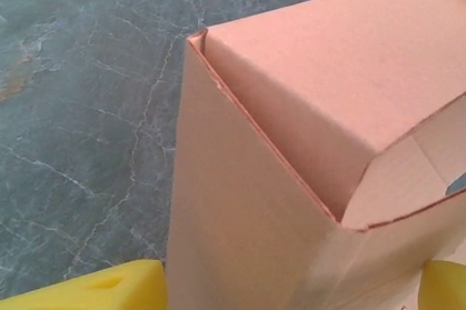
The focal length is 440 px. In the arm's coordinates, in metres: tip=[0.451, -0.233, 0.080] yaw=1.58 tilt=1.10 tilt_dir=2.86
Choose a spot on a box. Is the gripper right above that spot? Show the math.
Box: pixel (269, 218)
Spot straight below the gripper: (291, 280)
Gap right in the image ≈ -0.018 m
Gap up in the image ≈ 0.003 m
Image right, in the arm's axes = (cos(yaw), sin(yaw)) = (cos(1.58), sin(1.58)) = (-0.009, 1.000)
Image up, in the arm's axes = (-sin(yaw), cos(yaw)) = (-1.000, -0.009)
Move = gap right × image right + gap up × image up = -0.018 × (-0.009, 1.000) + 0.003 × (-1.000, -0.009) = (-0.003, -0.018) m
Target = tip + move = (0.451, -0.233) + (-0.003, -0.018) = (0.448, -0.251) m
Length of the move = √((-0.003)² + (-0.018)²) = 0.018 m
Lined up (within 0.02 m)? 0.018 < 0.02, so yes
